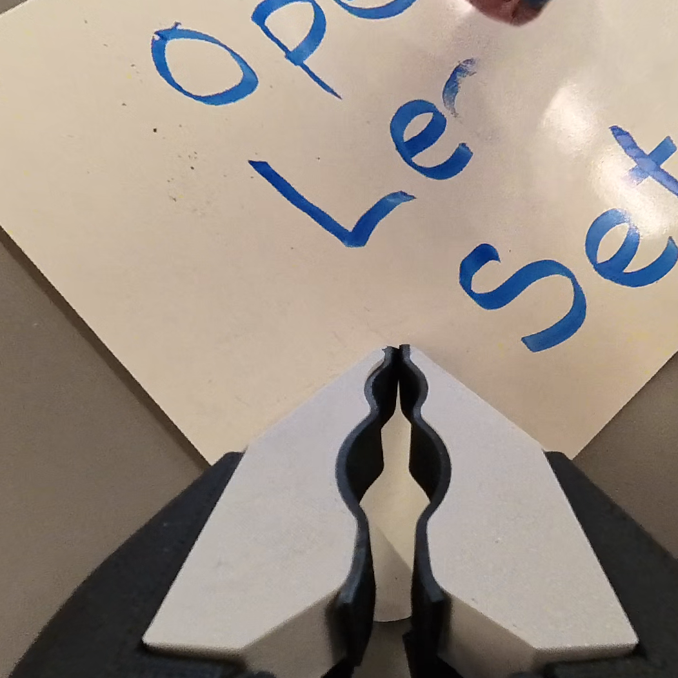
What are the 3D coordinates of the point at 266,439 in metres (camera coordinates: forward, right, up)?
(0.101, -0.013, -0.020)

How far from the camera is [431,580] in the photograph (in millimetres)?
67

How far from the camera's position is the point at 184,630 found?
0.07m

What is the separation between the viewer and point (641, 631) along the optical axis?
2.25 inches

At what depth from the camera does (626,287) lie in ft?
0.53

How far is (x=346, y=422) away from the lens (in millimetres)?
103

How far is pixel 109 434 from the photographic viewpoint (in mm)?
151

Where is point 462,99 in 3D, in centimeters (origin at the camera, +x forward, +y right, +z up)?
(18.8, 4.5, 8.1)

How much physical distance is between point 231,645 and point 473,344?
115mm

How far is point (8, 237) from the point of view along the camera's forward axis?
0.17 meters

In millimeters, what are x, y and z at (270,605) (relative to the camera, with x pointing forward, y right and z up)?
(67, -9, -36)

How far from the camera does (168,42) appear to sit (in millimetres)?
198

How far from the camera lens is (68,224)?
17.4cm
